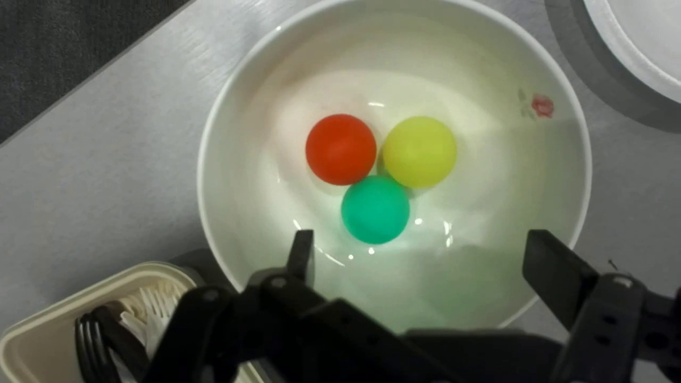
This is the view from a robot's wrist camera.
Question: Tell me the width of the green ball at x=375, y=209 in the real world.
A) 4 centimetres
B) 2 centimetres
Answer: A

Question: What's the actual width across the yellow ball at x=420, y=152? A rough figure will do.
Answer: 4 centimetres.

Question: What distance is the orange-red ball at x=341, y=149 from the camera at?
A) 43 centimetres
B) 10 centimetres
C) 21 centimetres
Answer: C

Question: Report the point-to-point distance between the round white bowl at x=537, y=185 and the orange-red ball at x=341, y=149.
A) 10 centimetres
B) 22 centimetres
C) 5 centimetres
D) 48 centimetres
Answer: A

Question: If you measured straight from the green ball at x=375, y=209 to the yellow ball at x=420, y=152 with a ruler, what would you get?
A) 2 centimetres
B) 1 centimetre
C) 4 centimetres
Answer: C

